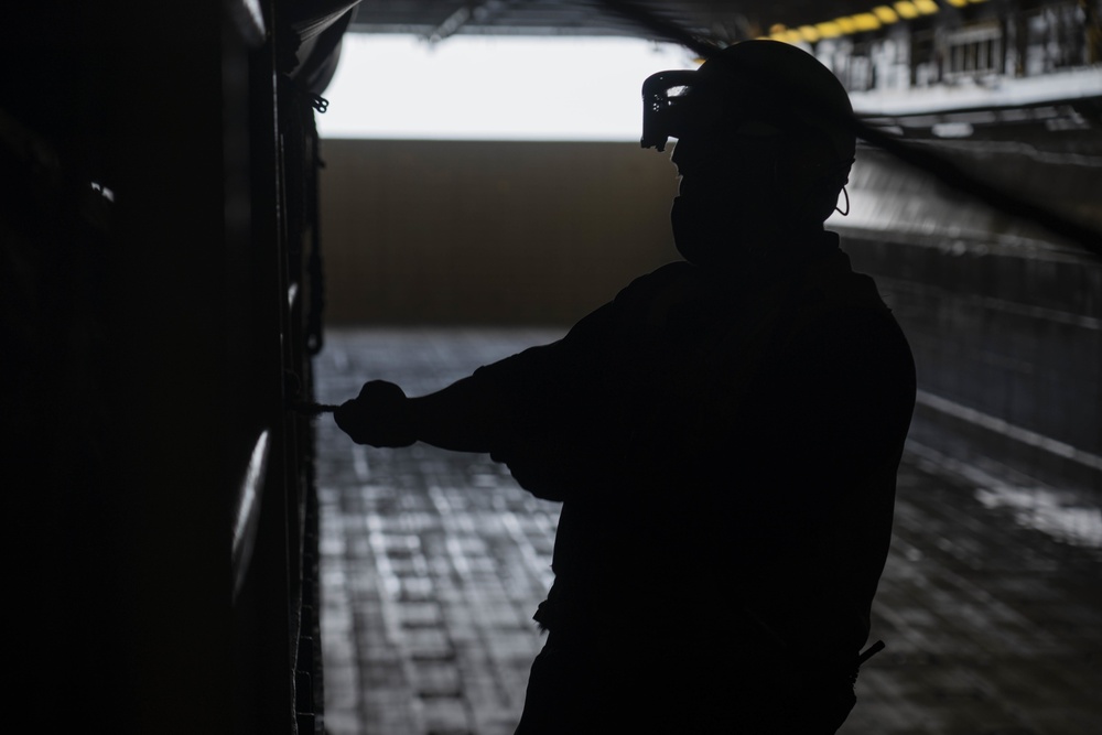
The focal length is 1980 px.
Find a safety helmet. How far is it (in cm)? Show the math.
Location: (749, 97)
Endpoints: (644, 95), (849, 97)
Apparent span = sqrt((849 - 644)**2 + (97 - 95)**2) = 205 px
Real span ~ 32.0 cm
Distance from the camera = focal length * real span / apparent span = 1980 * 32.0 / 205 = 309.1 cm
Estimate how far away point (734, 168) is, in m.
3.09
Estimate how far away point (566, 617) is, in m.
3.17
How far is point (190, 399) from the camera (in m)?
2.32
